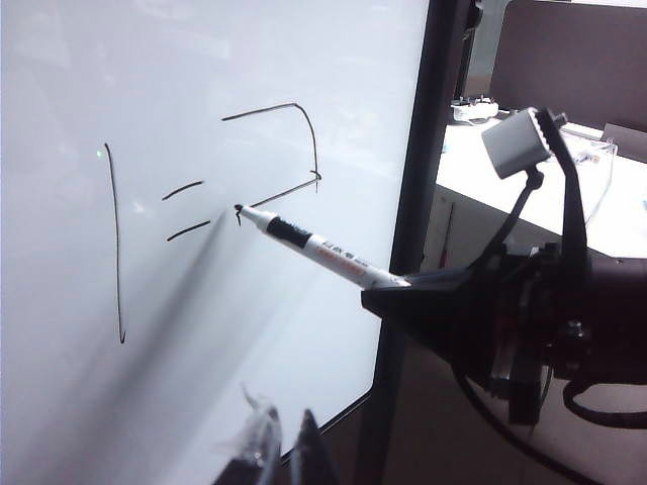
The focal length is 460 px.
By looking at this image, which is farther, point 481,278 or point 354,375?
point 354,375

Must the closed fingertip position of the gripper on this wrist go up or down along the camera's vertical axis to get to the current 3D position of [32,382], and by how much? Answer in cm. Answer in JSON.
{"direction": "down", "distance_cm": 4.1}

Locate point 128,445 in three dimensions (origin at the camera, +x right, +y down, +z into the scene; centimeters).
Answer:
(-14.5, 14.4, 32.9)

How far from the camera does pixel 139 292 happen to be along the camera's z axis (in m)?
0.29

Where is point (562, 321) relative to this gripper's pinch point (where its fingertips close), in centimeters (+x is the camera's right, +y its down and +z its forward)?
(11.1, -0.3, 10.9)

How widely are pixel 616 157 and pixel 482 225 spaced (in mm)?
383

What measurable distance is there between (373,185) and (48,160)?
0.26 meters

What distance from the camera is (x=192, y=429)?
14.59 inches

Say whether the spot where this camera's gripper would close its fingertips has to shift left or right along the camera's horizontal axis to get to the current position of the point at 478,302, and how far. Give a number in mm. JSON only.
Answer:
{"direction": "right", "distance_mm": 81}

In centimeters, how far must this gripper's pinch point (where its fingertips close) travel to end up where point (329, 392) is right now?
42.8

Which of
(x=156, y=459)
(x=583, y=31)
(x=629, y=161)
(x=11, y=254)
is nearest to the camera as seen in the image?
(x=11, y=254)

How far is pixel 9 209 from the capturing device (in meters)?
0.22

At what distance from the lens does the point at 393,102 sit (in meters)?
0.39

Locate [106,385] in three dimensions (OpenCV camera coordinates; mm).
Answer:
(-145, 91, 297)

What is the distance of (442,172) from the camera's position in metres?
1.08

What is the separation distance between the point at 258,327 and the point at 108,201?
0.17 meters

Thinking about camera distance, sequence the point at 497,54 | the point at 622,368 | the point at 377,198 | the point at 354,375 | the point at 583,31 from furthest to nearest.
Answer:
the point at 497,54
the point at 583,31
the point at 354,375
the point at 377,198
the point at 622,368

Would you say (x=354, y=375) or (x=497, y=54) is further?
(x=497, y=54)

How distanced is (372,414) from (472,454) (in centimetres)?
81.9

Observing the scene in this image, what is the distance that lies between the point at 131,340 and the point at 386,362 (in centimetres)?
34.3

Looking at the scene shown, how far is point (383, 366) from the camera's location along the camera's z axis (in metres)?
0.57

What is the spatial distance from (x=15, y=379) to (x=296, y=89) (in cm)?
24.1

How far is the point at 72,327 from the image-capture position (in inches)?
10.42

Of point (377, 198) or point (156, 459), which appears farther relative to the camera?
point (377, 198)

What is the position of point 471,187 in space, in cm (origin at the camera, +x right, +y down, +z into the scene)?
(30.3, -12.3, 99.9)

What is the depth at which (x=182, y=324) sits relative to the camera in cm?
32.1

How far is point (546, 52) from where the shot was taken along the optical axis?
1.38 m
